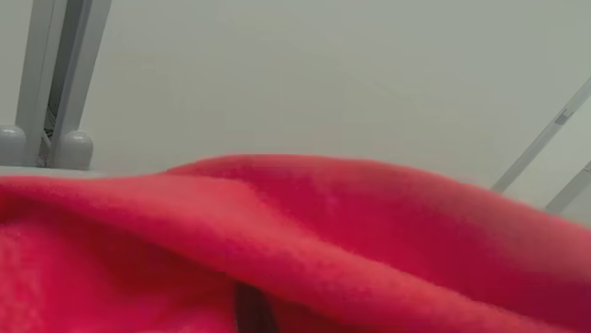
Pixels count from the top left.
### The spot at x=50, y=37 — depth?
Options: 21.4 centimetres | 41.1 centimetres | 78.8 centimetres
41.1 centimetres

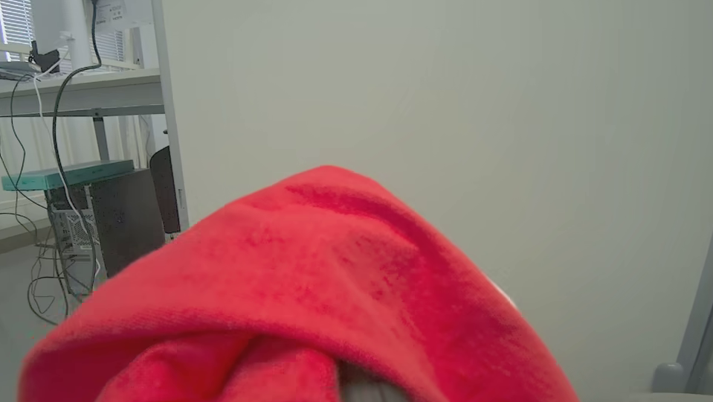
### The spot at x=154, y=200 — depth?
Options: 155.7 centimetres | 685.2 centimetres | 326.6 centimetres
155.7 centimetres

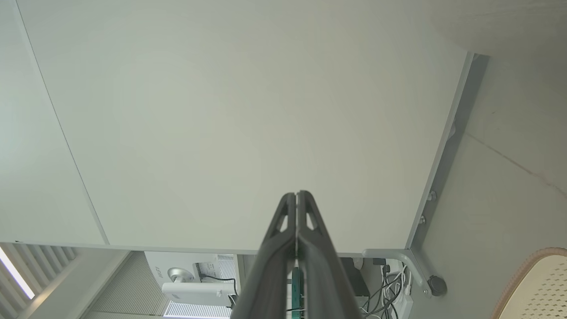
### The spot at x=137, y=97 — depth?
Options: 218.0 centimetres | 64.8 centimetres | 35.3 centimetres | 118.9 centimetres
64.8 centimetres

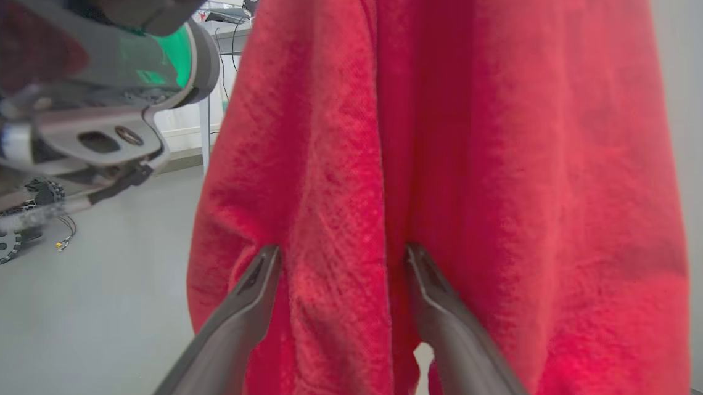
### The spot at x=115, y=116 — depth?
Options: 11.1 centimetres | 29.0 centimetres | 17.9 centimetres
11.1 centimetres

